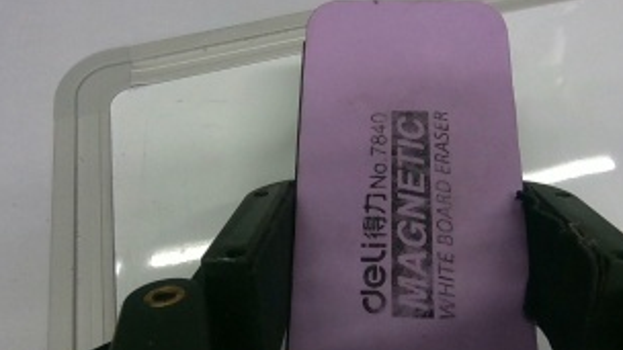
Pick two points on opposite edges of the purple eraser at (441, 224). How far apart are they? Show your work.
Physical span ≈ 4.4 cm
Edge pixels: (298, 224), (523, 224)
Span in pixels = 523 − 298 = 225 px
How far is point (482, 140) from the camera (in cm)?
9.2
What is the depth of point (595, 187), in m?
0.13
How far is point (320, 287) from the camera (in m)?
0.08
